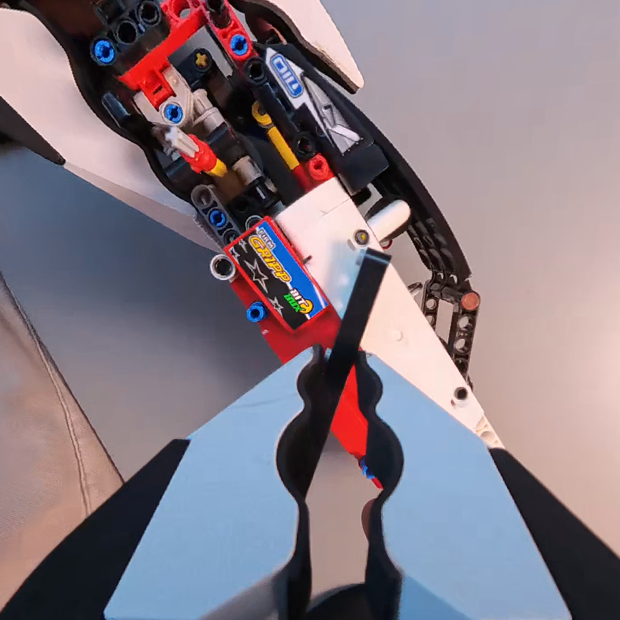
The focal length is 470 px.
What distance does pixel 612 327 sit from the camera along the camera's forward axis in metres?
0.248

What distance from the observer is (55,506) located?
0.844 feet

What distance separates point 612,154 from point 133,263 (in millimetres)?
259

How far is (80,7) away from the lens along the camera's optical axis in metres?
0.193

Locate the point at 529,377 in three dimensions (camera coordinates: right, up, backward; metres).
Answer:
(0.128, -0.041, -0.258)

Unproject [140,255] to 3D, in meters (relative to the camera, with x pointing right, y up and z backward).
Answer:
(-0.094, 0.026, -0.282)

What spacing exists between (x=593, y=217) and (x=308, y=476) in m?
0.209

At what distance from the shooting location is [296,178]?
161mm

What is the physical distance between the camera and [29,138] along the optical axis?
0.170 metres

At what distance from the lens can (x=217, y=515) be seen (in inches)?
2.94

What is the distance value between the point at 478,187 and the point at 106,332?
22.6cm

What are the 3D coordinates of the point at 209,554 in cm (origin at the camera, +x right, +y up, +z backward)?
(-1.5, -3.8, -6.7)

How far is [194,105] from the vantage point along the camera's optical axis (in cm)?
16.7

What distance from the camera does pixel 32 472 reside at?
0.254 meters

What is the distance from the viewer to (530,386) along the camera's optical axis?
25.9cm
